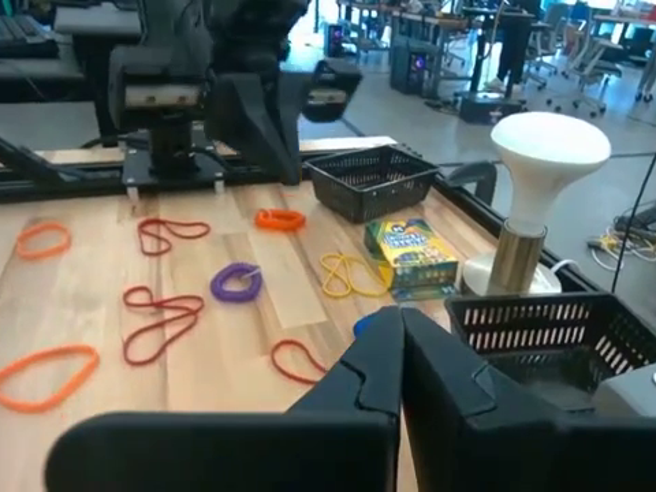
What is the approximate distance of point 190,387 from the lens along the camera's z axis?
32.9 centimetres

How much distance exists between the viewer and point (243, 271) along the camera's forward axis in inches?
17.88

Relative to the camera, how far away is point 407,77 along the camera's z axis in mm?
4702

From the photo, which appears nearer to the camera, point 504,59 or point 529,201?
point 529,201

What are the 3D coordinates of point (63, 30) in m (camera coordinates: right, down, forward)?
(-0.526, -0.430, 0.926)

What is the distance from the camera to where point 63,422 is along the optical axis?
0.985 ft

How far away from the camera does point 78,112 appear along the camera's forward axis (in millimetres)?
1000

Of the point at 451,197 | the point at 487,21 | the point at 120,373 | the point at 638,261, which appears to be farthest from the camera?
the point at 487,21

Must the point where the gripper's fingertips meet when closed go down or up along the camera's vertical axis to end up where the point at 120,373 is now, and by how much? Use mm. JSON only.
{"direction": "down", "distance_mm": 75}

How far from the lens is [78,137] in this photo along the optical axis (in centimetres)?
99.8

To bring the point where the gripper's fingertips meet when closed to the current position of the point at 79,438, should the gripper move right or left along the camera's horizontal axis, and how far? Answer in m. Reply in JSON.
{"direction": "left", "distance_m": 0.038}

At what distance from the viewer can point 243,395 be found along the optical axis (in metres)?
0.32

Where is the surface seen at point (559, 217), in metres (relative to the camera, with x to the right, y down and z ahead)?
(1.387, -0.168, 2.537)

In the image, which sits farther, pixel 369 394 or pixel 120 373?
pixel 120 373

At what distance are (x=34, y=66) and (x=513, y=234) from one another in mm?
1034

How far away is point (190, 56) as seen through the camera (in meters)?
0.35

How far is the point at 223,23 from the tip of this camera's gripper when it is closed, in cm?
27.9

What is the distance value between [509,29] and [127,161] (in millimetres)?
4517

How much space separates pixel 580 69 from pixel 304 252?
5.30 m

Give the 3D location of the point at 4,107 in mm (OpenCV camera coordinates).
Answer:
(-654, -282, 951)

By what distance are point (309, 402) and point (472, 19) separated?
492.2 centimetres

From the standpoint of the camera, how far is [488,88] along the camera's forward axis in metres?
4.44

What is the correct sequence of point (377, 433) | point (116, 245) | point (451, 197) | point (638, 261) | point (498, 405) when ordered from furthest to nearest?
point (638, 261) > point (451, 197) > point (116, 245) > point (498, 405) > point (377, 433)

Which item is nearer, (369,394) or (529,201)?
(369,394)

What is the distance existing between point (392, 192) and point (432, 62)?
450.6 centimetres

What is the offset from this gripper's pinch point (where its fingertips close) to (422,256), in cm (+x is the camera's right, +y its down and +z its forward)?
(7.9, -0.9, 34.2)

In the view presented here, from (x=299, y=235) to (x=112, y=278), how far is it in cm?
19.7
